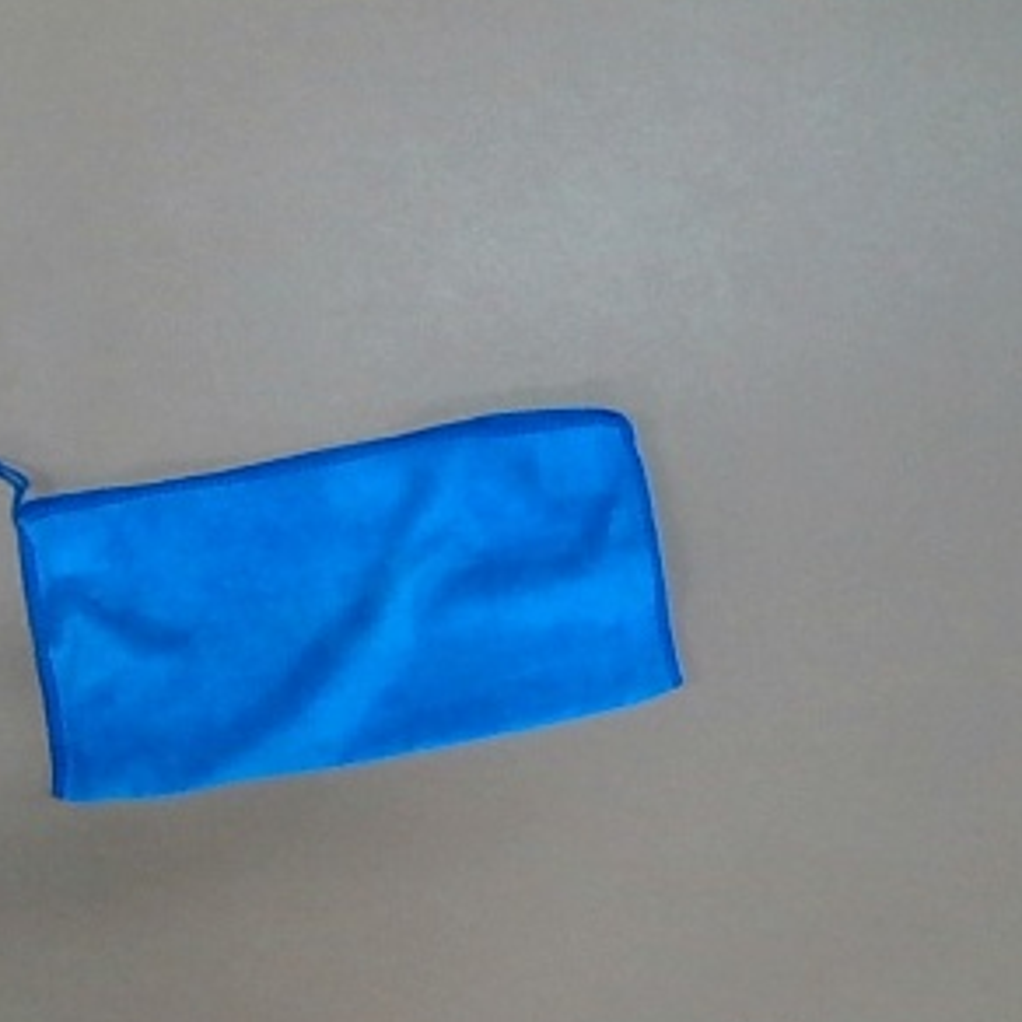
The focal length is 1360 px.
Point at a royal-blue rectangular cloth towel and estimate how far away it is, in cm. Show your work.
Position in the image: (425, 589)
Edge pixels: (31, 634), (657, 536)
Size in pixels = sqrt((657 - 31)^2 + (634 - 536)^2) = 634 px
True size: about 29.4 cm
Distance from the camera = focal length * true size / size in pixels = 1360 * 29.4 / 634 = 63.1 cm
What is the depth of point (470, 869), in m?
0.65
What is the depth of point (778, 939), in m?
0.66
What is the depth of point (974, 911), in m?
0.66
